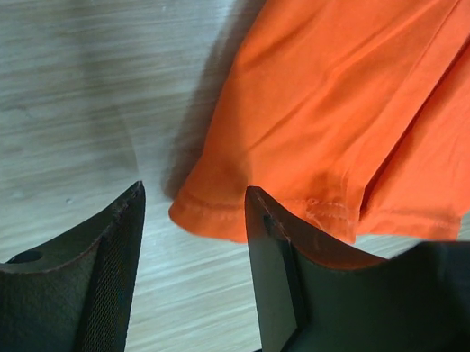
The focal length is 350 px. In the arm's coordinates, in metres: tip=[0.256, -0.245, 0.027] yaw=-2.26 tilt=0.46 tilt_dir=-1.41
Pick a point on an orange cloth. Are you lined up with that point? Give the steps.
Orange cloth: pixel (353, 112)
Going straight down, the gripper lands at: (190, 177)
Offset right in the picture: about 0.081 m
Offset up in the picture: about 0.021 m
Picture right, in the arm's axes = (cos(yaw), sin(yaw)) = (cos(-2.26), sin(-2.26)) = (-0.636, -0.772)
Picture up, in the arm's axes = (-sin(yaw), cos(yaw)) = (0.772, -0.636)
Move = offset right * picture right + offset up * picture up = 0.081 * (-0.636, -0.772) + 0.021 * (0.772, -0.636) = (-0.035, -0.076) m
Goal = tip + move = (0.256, -0.245) + (-0.035, -0.076) = (0.221, -0.321) m
Length of the move = sqrt((-0.035)^2 + (-0.076)^2) = 0.084 m
Lined up (within 0.02 m)? 0.084 >= 0.02, so no
